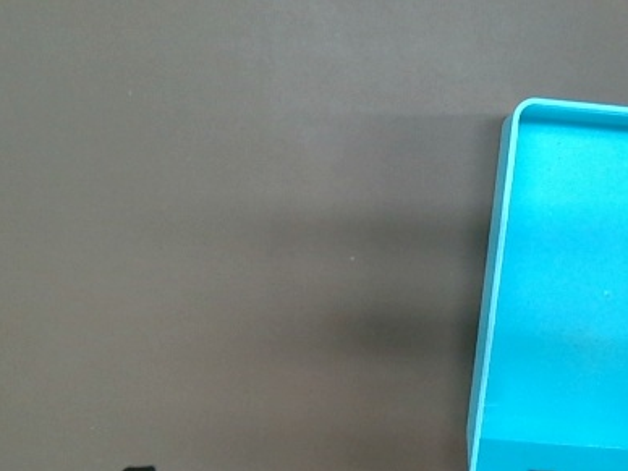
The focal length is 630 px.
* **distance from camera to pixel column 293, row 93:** 53.7 cm.
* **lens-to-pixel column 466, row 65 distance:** 51.3 cm.
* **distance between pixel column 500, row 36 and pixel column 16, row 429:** 57.6 cm.
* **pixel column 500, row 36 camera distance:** 50.5 cm.
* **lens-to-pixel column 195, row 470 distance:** 61.5 cm.
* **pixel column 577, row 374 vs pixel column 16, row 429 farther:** Pixel column 16, row 429.
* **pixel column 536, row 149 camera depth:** 51.6 cm.
